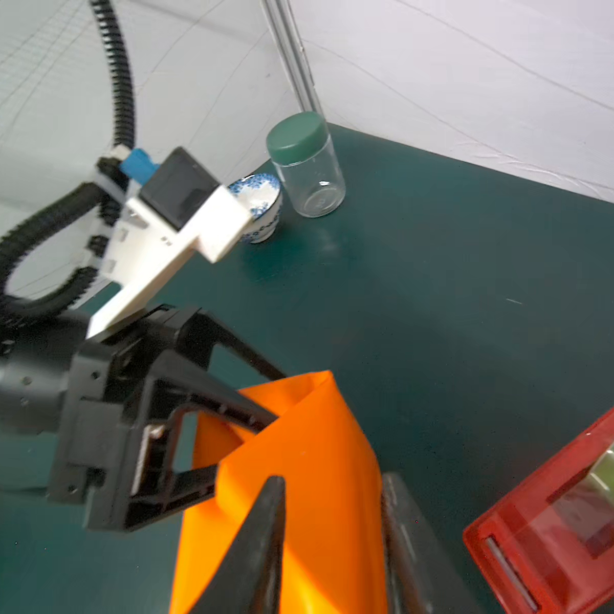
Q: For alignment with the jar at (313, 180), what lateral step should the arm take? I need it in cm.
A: I'd say 1.7 cm left.
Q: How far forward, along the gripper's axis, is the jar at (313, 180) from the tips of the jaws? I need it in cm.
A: 41.7 cm from the fingertips.
